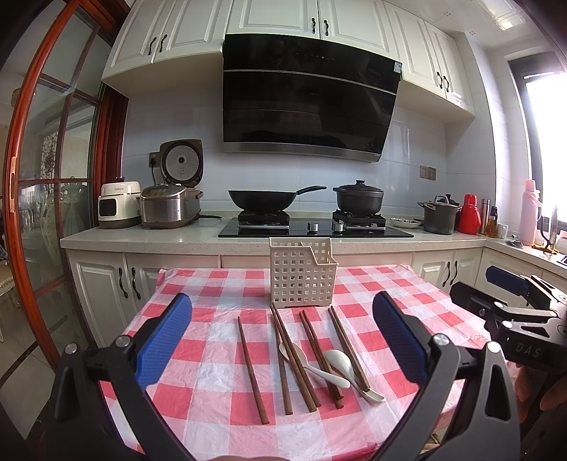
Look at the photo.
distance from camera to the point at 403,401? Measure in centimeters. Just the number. 20.1
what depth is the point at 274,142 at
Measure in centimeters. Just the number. 109.0
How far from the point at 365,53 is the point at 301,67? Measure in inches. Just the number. 13.6
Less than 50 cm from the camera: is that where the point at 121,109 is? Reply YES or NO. NO.
